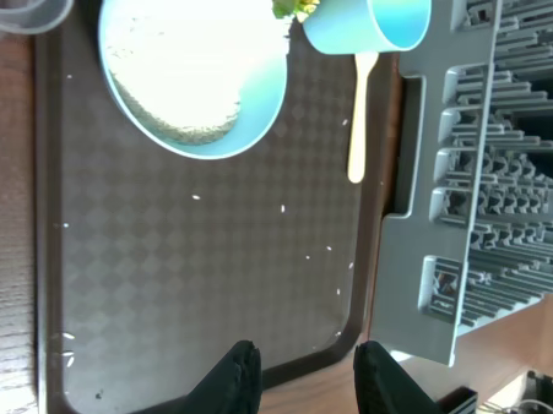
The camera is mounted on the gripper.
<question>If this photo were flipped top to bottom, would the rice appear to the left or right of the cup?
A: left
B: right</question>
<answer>A</answer>
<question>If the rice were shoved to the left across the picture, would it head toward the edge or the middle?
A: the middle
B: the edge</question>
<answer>B</answer>
